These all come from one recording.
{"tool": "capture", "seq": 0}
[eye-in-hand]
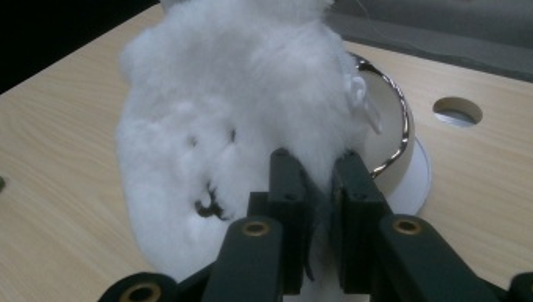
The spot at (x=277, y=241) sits 0.066m from the camera.
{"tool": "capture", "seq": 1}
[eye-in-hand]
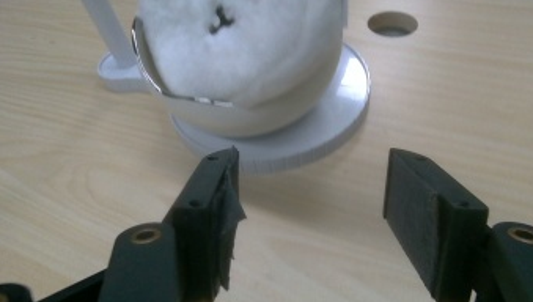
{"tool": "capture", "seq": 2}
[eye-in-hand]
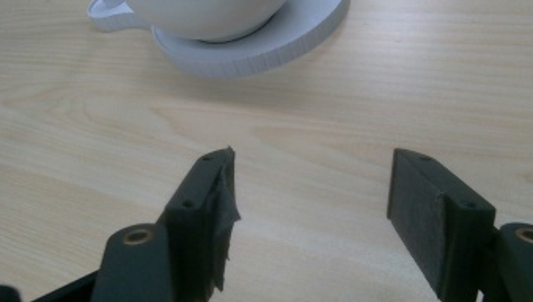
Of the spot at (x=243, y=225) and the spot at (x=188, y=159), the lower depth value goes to the spot at (x=243, y=225).
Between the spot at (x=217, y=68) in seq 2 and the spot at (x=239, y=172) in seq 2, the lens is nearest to the spot at (x=239, y=172) in seq 2.
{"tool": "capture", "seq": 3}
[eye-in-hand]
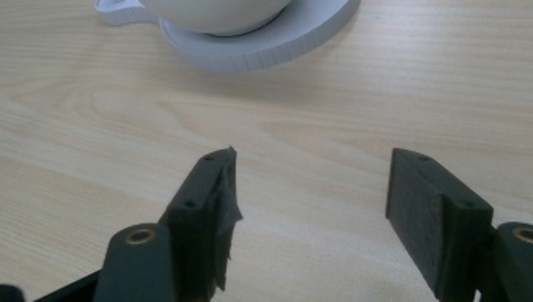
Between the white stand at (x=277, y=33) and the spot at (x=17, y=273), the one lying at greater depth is the white stand at (x=277, y=33).
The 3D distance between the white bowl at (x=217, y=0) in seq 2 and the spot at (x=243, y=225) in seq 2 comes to 0.128m.
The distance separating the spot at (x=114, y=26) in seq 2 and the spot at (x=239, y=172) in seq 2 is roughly 0.224m.
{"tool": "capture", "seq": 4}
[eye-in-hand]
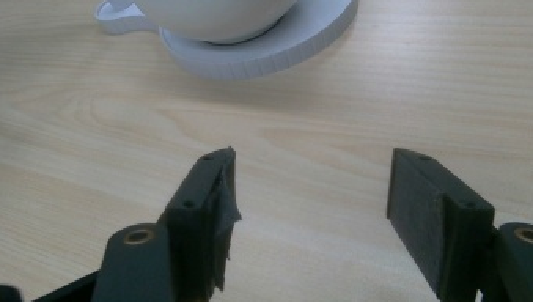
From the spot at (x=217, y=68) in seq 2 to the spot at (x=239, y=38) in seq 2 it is 0.027m.
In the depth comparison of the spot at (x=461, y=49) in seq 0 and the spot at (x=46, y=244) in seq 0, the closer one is the spot at (x=46, y=244) in seq 0.
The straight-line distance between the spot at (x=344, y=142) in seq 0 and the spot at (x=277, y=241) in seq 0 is 0.040m.
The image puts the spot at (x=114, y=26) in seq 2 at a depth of 0.327m.
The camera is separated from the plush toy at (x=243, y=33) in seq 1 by 0.168m.
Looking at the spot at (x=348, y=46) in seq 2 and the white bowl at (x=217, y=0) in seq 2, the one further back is the spot at (x=348, y=46) in seq 2.
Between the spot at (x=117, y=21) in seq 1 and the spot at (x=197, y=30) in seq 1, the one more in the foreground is the spot at (x=197, y=30) in seq 1.
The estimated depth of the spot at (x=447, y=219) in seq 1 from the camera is 0.071m.
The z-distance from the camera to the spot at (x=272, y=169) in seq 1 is 0.238m.
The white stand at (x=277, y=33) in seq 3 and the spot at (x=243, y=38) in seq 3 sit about 0.025m from each other.
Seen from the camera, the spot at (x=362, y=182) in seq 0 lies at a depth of 0.081m.
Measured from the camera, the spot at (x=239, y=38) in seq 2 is 0.247m away.
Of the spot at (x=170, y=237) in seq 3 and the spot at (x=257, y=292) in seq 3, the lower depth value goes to the spot at (x=170, y=237) in seq 3.
